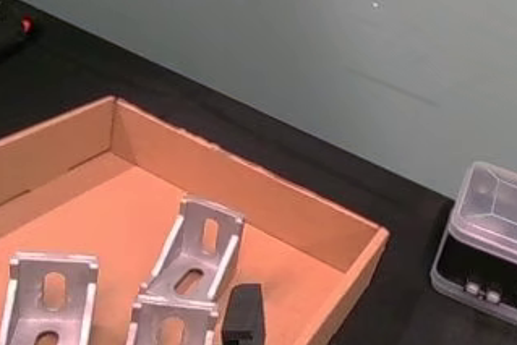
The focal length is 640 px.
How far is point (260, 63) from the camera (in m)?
0.85
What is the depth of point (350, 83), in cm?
80.0
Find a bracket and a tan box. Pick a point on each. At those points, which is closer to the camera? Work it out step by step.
Bracket: at (59, 305), depth ≈ 30.1 cm
Tan box: at (91, 183), depth ≈ 38.9 cm
Comparison: 30.1 < 38.9
Closer to the camera: bracket
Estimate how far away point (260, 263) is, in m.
0.36
